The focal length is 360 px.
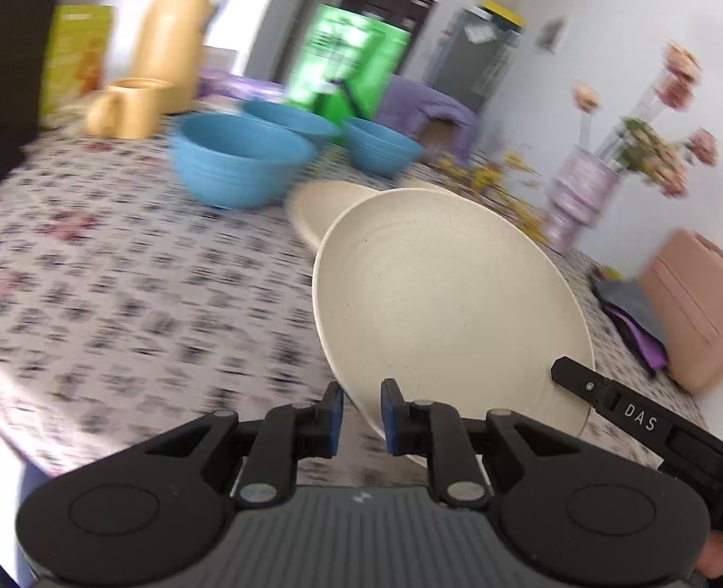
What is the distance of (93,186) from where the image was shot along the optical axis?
0.940ft

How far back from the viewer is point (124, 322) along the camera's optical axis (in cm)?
19.6

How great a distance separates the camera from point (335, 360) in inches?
6.06

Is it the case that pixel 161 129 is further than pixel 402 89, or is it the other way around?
pixel 402 89

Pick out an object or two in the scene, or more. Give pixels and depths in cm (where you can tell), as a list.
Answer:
- yellow mug (128,106): 36.0 cm
- floral tablecloth (128,279): 22.3 cm
- green box (351,66): 59.1 cm
- tall yellow flask (173,47): 43.1 cm
- pink case (694,303)
- cream plate (452,308): 22.6 cm

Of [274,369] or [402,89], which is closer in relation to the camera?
[274,369]

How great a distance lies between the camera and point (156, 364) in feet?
0.609

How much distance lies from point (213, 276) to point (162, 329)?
0.068 meters

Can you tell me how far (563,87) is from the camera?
151.8cm

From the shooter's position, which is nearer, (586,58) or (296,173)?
(296,173)

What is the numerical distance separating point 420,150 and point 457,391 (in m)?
0.527

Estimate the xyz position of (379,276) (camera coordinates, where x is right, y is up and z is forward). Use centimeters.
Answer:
(1.1, 1.1, 21.5)

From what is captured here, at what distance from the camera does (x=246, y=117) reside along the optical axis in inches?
14.92

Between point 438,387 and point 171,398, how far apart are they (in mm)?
151

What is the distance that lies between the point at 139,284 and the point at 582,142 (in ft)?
5.544

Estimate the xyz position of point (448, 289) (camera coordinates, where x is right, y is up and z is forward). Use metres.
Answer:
(0.058, 0.003, 0.232)

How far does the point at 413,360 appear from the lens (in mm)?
196

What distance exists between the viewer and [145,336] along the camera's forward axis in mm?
196
